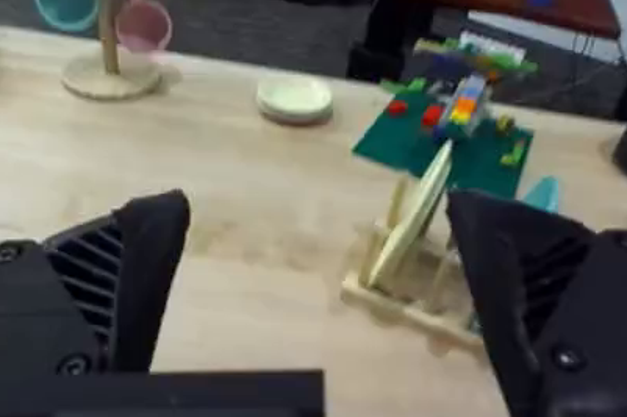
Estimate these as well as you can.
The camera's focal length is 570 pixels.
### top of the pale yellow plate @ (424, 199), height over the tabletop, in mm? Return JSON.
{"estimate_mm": 123}

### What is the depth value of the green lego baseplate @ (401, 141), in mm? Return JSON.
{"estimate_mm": 594}

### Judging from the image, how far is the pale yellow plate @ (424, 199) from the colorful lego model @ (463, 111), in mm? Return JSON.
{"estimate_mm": 193}

